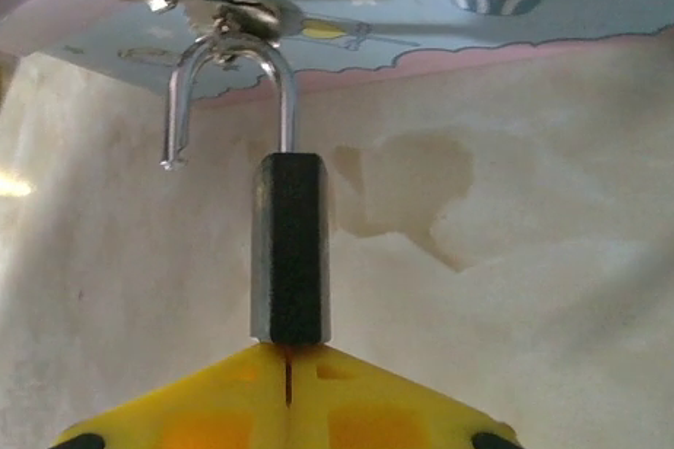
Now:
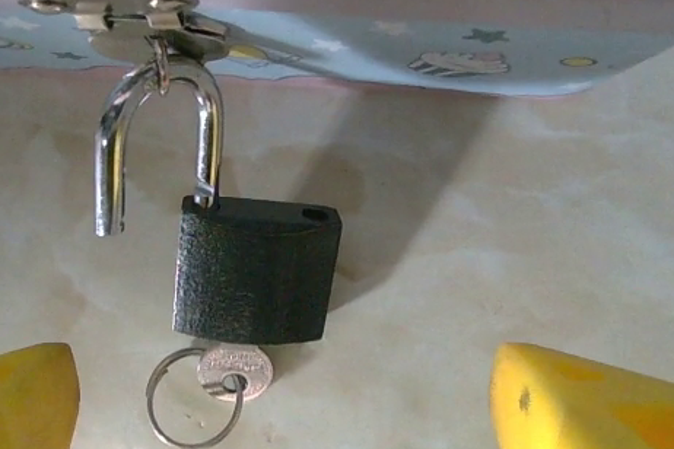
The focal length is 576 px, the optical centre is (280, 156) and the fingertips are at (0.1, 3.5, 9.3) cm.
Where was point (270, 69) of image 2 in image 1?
[369, 49]
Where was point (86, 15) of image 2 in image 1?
out of view
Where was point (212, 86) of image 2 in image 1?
[273, 59]
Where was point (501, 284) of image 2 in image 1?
[629, 283]
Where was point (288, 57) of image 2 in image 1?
[358, 27]
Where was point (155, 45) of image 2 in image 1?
[215, 22]
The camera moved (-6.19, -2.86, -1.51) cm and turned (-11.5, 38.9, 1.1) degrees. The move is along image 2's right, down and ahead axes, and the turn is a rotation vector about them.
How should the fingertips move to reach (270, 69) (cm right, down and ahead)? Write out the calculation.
Same point in image 1: (369, 49)
Lens distortion: small
Without the rotation = (369, 49) rotated by (11.5, -38.9, -1.1) degrees = (-68, -106)
Shift in x = -68 − 270 = -338 px
Pixels from centre = -68 − 280 = -348 px
Depth = (focal length × move right − pixels from centre × move ahead) ÷ shift = (576 × (-6.19) − (-348) × (-1.51)) ÷ (-338) = (-3565.44 − 525.48) ÷ (-338) = -4090.92 ÷ (-338) = 12.1 cm
Right of the camera = (x − centre x) × depth ÷ focal length = (270 − 280) × 12.1 ÷ 576 = -0.2 cm
Down from the camera = (y − centre y) × depth ÷ focal length = (69 − 156) × 12.1 ÷ 576 = -1.8 cm
From the fingertips = (right, down, depth) − fingertips = (-0.2, -1.8, 12.1) − (0.1, 3.5, 9.3) = (-0.3, -5.3, 2.8) cm
Between the fingers? no
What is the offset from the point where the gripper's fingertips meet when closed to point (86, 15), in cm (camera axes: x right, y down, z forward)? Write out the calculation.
Same point in image 1: out of view, so can't triangulate
Depth ≈ 7.6 cm
Right of the camera = (x − centre x) × depth ÷ focal length = (86 − 280) × 7.6 ÷ 576 = -2.6 cm
Down from the camera = (y − centre y) × depth ÷ focal length = (15 − 156) × 7.6 ÷ 576 = -1.9 cm
From the fingertips = (right, down, depth) − fingertips = (-2.6, -1.9, 7.6) − (0.1, 3.5, 9.3) = (-2.7, -5.4, -1.7) cm
Between the fingers? no
